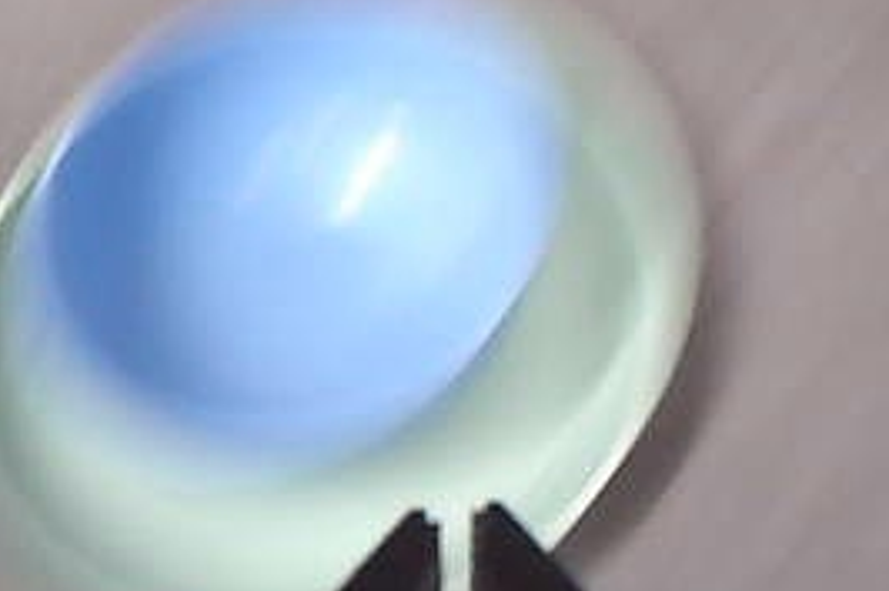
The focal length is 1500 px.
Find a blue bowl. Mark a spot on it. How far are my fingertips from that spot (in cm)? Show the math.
Where the fingertips would meet: pixel (459, 557), depth ≈ 12.3 cm
Blue bowl: pixel (292, 218), depth ≈ 43.6 cm
Forward = object depth - fingertip depth = 43.6 - 12.3 = 31.3 cm
Right of the fingertips ≈ -4.6 cm
Down from the fingertips ≈ -2.3 cm
Distance = √(forward² + right² + down²) = √(31.3² + (-4.6)² + (-2.3)²) = 31.7 cm
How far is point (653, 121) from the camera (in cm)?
45.4
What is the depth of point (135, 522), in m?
0.40
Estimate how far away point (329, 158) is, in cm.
43.7
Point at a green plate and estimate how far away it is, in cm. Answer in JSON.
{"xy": [135, 549], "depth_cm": 39.0}
